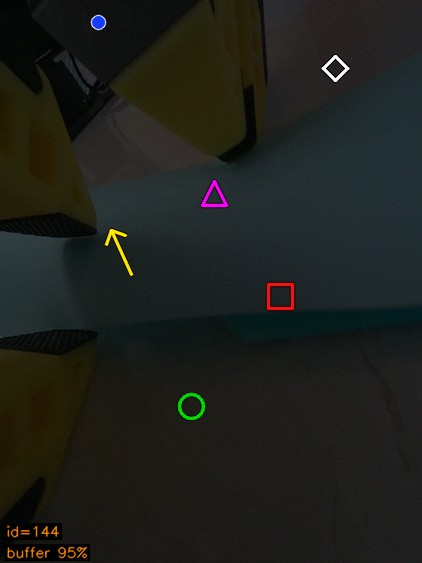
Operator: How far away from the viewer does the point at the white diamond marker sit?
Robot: 14.7 cm.
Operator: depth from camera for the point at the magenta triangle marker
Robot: 11.3 cm.
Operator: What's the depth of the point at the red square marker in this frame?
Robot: 7.1 cm.
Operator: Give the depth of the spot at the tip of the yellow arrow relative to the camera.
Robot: 11.8 cm.
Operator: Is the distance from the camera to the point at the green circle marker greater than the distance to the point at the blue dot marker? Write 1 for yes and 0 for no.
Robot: 0
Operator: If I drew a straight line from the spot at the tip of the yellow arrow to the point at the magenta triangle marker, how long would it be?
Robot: 3.7 cm.
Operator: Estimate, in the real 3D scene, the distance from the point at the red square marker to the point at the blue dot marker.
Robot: 9.1 cm.
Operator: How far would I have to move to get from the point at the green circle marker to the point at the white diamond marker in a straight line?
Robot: 15.2 cm.
